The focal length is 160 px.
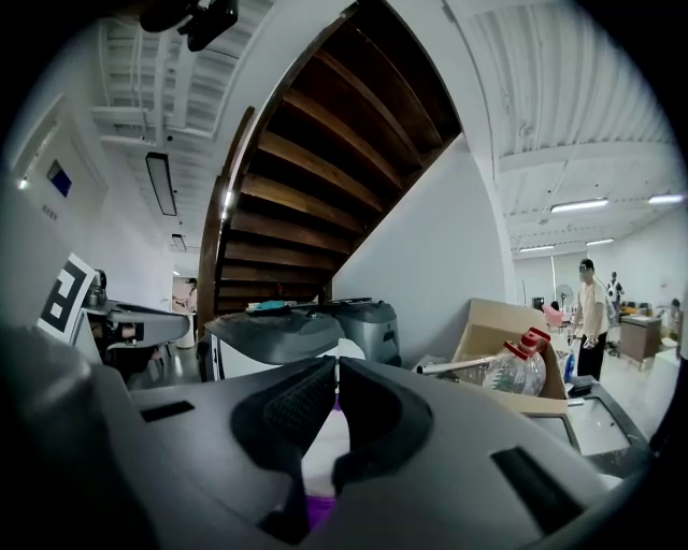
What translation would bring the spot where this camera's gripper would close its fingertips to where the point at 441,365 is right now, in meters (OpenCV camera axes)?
(0.389, 0.278, 0.408)

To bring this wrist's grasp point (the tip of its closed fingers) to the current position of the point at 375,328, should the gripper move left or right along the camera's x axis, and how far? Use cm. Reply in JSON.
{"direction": "right", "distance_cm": 23.1}

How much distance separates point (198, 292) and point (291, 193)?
3.660 ft

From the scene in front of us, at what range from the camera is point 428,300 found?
1.23 metres

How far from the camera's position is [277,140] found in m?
0.70

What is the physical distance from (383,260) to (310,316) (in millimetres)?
1090

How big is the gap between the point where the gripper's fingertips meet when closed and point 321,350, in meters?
0.49

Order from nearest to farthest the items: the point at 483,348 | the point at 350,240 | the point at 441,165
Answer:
the point at 483,348 → the point at 441,165 → the point at 350,240

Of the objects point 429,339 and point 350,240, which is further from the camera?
point 350,240

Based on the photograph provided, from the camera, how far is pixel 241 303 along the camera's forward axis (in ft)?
5.44

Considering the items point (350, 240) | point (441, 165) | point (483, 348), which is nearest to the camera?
point (483, 348)

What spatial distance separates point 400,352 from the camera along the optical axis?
4.425ft

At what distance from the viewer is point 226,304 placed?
5.031 ft

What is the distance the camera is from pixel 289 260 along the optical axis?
4.796 feet

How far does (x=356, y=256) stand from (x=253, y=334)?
1.38m

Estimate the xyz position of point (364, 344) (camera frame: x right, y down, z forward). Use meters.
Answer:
(0.153, 0.412, 0.972)

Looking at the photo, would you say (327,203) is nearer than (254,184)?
No

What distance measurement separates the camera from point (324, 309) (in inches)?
45.15

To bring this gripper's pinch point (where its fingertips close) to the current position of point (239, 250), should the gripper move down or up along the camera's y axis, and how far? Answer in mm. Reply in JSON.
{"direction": "up", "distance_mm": 273}

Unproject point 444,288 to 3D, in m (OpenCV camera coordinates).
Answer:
(0.814, 0.076, 1.144)

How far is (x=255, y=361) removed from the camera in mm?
411

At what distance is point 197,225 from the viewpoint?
2375 millimetres

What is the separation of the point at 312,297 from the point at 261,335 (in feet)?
5.34

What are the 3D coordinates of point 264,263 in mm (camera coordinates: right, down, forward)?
(-671, -134, 1361)

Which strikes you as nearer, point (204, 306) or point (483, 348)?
point (483, 348)

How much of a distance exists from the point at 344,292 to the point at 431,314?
94.3cm

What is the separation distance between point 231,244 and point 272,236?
1.096 ft
